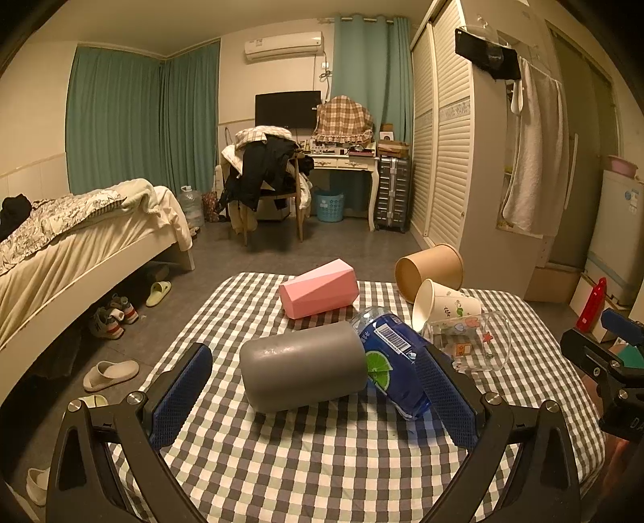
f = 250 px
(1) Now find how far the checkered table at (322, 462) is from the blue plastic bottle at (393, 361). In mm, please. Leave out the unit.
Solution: 104
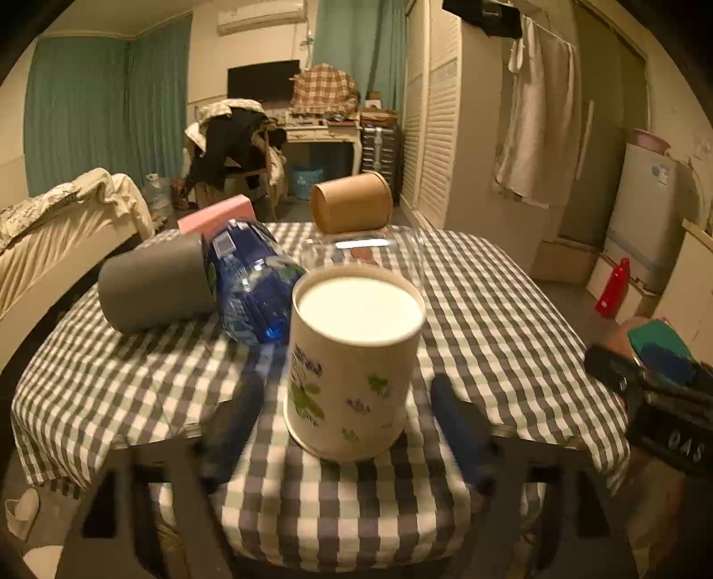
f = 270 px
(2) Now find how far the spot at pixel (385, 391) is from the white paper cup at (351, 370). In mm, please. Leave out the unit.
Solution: 18
